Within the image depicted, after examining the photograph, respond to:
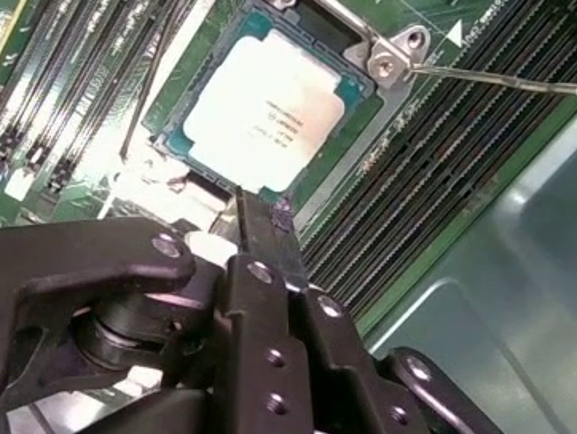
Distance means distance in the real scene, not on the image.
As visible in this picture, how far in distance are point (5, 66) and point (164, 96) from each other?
5.2cm

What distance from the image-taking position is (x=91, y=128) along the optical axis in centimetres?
21.2

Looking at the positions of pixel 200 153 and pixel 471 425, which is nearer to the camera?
pixel 471 425

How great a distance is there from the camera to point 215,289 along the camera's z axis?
118 millimetres

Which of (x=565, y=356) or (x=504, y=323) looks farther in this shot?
(x=504, y=323)

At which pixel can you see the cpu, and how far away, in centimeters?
(271, 115), 21.2 centimeters

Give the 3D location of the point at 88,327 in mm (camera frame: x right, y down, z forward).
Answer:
(-34, 19, 104)

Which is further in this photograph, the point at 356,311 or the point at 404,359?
the point at 356,311

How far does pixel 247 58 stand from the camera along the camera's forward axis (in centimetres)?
20.3

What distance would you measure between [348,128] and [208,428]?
160 mm

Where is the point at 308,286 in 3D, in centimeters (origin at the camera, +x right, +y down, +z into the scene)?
(0.4, 1.5, 13.3)

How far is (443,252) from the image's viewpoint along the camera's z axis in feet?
0.825

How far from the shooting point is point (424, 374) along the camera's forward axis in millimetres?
120

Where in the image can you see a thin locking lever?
[491,78]

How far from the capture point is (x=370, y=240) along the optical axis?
24.4 centimetres

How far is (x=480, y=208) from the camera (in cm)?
24.6

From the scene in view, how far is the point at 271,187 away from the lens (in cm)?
22.3

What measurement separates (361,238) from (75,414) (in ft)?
0.512

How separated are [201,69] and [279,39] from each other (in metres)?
0.027
